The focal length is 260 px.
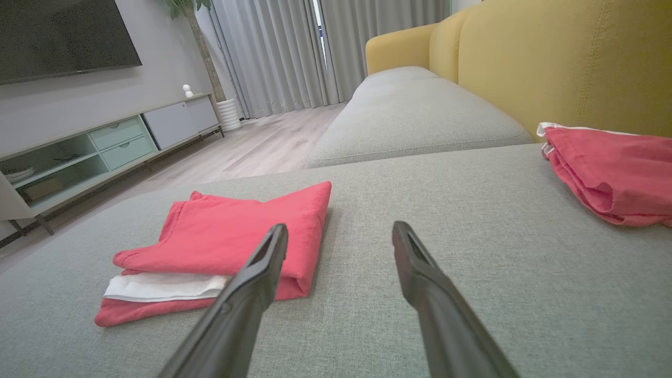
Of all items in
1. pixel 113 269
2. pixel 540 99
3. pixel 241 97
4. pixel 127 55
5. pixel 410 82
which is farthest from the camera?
pixel 241 97

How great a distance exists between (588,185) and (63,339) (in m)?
0.52

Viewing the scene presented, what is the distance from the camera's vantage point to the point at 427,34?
226.8cm

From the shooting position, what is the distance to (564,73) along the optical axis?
48.5 cm

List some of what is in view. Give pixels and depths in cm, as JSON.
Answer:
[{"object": "garment", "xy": [236, 226], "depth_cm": 25.6}]

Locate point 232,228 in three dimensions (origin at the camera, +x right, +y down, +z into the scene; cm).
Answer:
(-10.2, 1.9, 25.6)

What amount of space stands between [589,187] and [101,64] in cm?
296.2

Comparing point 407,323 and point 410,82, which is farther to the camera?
point 410,82

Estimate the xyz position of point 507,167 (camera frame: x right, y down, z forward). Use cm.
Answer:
(22.3, -5.5, 33.4)

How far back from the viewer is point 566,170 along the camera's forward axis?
26.2cm

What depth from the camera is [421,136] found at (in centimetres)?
61.0

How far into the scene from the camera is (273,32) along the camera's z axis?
10.844 feet

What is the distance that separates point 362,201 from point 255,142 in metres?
2.39

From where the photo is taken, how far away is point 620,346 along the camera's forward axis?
0.465ft

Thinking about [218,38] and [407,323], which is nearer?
[407,323]

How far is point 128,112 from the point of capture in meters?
2.26

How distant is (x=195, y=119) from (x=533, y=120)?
2.84 meters

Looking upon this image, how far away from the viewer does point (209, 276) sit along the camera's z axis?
23.2 centimetres
